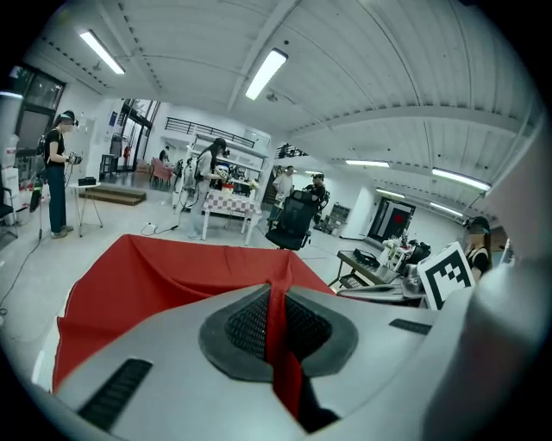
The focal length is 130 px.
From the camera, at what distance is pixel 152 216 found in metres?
1.938

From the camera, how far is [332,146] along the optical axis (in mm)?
3337

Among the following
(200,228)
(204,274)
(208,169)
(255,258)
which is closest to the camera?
(204,274)

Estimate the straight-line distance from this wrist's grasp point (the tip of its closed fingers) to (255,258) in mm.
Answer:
432

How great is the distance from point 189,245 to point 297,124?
362.8 cm

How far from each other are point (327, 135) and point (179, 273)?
383.8cm

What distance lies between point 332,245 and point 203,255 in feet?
12.995

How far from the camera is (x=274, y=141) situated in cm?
343.1

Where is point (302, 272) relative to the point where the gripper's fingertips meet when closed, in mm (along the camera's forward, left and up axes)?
(410, -120, -164)

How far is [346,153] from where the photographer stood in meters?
3.402

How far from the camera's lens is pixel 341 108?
1.673 metres

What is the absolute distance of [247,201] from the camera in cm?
197.5

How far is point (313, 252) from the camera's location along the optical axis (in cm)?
277.5

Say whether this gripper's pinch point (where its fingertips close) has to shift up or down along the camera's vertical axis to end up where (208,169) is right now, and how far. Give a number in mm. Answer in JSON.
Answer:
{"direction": "up", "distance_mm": 739}

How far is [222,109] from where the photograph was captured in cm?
258.6

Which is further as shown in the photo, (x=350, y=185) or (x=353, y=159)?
(x=350, y=185)

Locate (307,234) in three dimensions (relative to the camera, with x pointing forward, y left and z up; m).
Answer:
(1.728, -0.484, -0.183)

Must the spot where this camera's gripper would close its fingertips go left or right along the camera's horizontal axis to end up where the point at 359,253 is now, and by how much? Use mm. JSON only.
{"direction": "right", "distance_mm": 980}

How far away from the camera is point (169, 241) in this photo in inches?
16.76

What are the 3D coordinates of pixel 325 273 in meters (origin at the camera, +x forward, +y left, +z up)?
(2.058, -0.924, -0.902)

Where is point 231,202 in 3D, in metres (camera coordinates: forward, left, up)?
(1.828, 0.585, 0.269)

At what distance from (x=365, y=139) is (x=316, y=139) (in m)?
1.370

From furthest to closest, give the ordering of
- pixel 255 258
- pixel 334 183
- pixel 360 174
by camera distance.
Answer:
1. pixel 334 183
2. pixel 360 174
3. pixel 255 258

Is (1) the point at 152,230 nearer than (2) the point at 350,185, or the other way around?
(1) the point at 152,230

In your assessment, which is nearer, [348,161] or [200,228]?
[200,228]

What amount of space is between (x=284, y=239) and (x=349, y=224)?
4.179 m

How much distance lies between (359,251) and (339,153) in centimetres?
358.5
